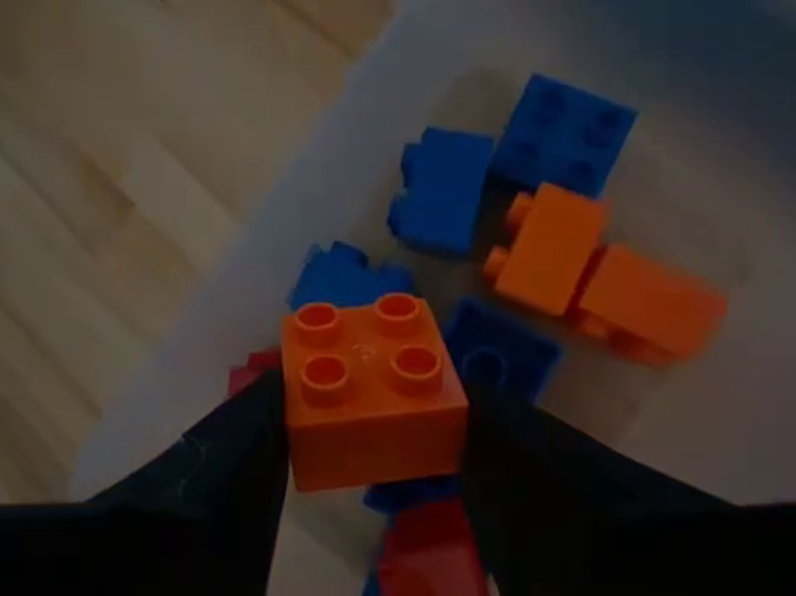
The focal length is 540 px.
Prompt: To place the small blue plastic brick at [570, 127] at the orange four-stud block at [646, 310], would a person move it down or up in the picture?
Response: down

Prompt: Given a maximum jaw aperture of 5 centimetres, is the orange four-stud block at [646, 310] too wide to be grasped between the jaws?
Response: no

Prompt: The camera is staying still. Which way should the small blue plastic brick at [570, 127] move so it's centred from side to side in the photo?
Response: left

